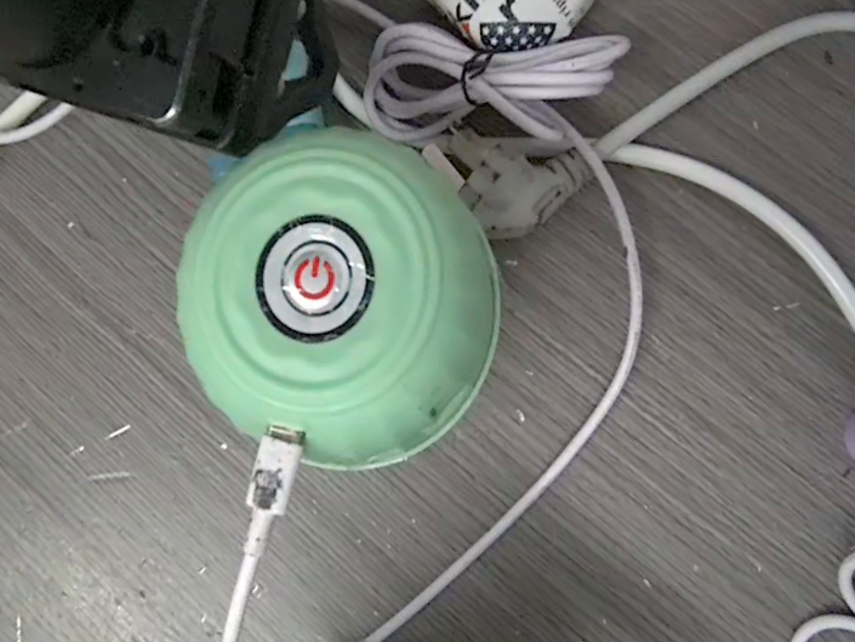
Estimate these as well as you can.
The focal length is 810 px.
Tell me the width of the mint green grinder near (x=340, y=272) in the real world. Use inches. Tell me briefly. Probably around 3.2 inches.
